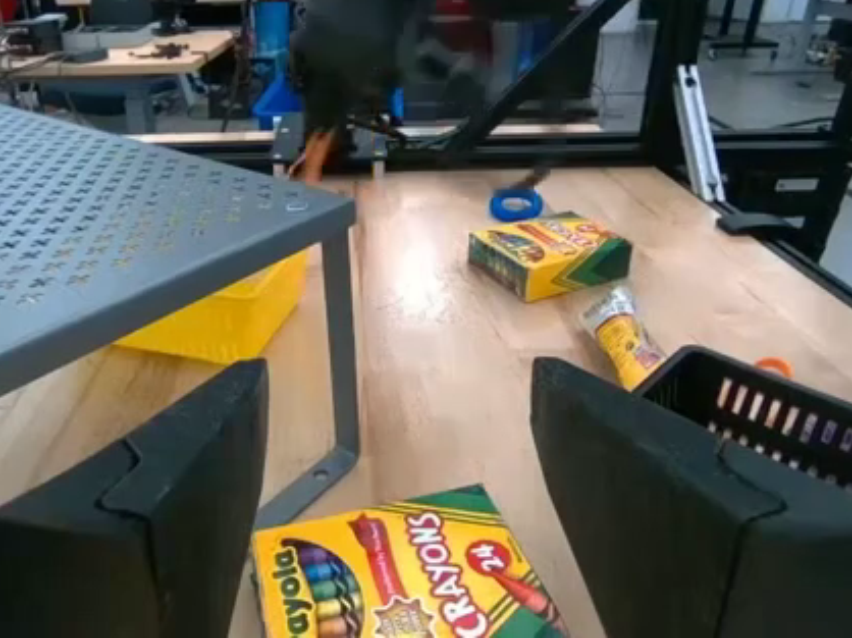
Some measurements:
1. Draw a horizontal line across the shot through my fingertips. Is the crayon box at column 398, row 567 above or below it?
The crayon box at column 398, row 567 appears below the fingertips in the shot.
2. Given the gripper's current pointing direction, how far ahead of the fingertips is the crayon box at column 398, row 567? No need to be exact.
Still 0.10m.
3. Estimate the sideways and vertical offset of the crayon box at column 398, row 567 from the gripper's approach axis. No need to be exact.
Shift 0.01m to the right and 0.13m down.
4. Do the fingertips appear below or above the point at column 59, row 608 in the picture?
In the picture, the fingertips are above the point at column 59, row 608.
